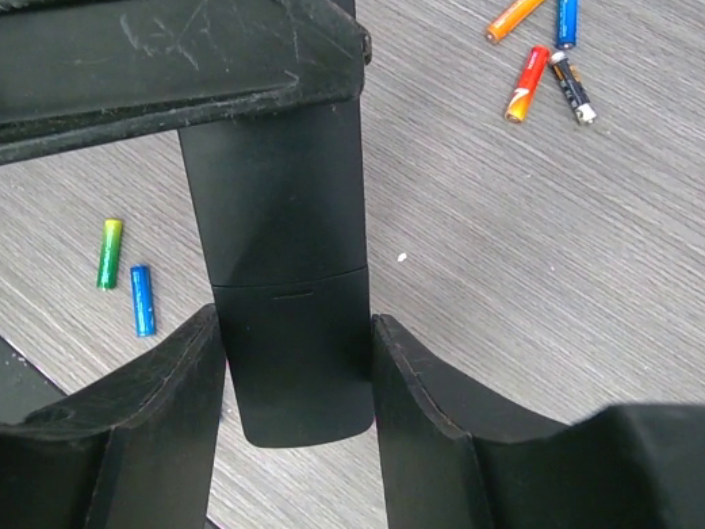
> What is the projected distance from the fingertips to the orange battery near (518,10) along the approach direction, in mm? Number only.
215
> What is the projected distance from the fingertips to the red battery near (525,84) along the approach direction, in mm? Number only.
179
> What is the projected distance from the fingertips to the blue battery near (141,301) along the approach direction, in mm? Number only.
101
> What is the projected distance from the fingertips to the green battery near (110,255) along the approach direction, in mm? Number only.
126
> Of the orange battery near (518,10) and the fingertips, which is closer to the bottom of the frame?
The fingertips.
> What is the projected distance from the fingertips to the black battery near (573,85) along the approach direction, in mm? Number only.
175
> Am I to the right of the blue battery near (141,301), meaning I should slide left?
Yes.
